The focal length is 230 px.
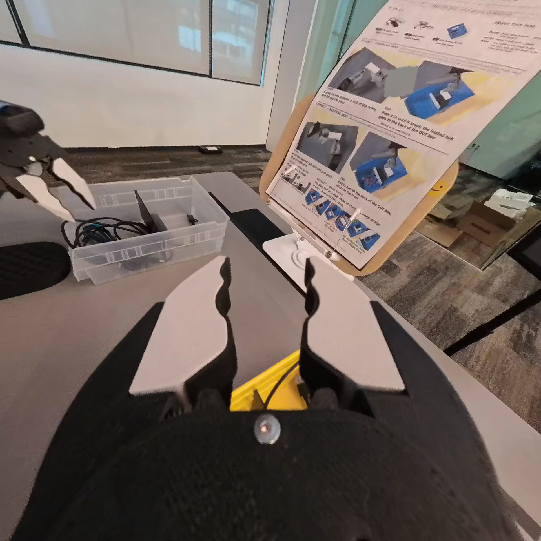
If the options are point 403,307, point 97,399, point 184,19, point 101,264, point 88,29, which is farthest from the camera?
point 184,19

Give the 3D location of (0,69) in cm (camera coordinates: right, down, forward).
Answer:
(-201.6, -150.3, 169.5)

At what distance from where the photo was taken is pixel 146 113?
94.46 inches

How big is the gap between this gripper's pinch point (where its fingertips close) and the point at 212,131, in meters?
3.389

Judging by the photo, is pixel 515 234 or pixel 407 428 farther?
pixel 515 234

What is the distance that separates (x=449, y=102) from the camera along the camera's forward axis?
1.052ft

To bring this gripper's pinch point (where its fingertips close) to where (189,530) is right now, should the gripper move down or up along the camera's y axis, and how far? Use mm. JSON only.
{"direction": "down", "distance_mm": 50}

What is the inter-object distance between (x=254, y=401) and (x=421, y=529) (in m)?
0.298

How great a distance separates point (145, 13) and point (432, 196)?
3.041 m

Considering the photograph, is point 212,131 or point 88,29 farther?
point 212,131

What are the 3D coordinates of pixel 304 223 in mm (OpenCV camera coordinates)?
(69, -96, 461)

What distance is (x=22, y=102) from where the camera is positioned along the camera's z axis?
185.6 cm

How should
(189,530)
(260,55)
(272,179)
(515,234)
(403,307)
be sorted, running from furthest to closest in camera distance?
(260,55)
(515,234)
(403,307)
(272,179)
(189,530)

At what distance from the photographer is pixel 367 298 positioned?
9.4cm

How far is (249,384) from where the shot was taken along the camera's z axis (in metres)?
0.268

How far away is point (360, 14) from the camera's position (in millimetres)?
3231

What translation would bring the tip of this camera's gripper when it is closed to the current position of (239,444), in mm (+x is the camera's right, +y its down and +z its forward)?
(-5, 43, -98)

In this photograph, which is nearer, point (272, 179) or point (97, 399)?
point (97, 399)

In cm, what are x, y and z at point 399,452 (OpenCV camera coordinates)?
(2.6, 3.7, 4.7)

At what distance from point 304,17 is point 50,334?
360.8 cm

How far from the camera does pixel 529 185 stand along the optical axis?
4.602 metres

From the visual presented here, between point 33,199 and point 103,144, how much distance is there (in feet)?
8.770

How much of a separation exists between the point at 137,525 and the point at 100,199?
24.87 inches

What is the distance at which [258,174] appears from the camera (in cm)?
278.7

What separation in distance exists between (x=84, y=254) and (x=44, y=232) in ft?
0.793

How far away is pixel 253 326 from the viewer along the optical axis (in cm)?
44.1

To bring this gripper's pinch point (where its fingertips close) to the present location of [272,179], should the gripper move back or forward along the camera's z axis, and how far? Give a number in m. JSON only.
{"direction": "forward", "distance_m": 0.376}
